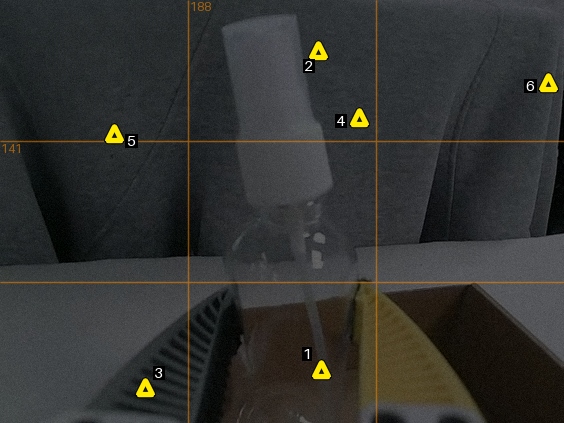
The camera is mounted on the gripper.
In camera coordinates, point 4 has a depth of 35 cm.
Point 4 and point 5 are 21 cm apart.
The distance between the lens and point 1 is 12 cm.
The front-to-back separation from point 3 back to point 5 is 25 cm.
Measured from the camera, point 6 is 36 cm away.
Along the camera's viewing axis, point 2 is 31 cm out.
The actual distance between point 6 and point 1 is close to 38 cm.
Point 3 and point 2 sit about 29 cm from each other.
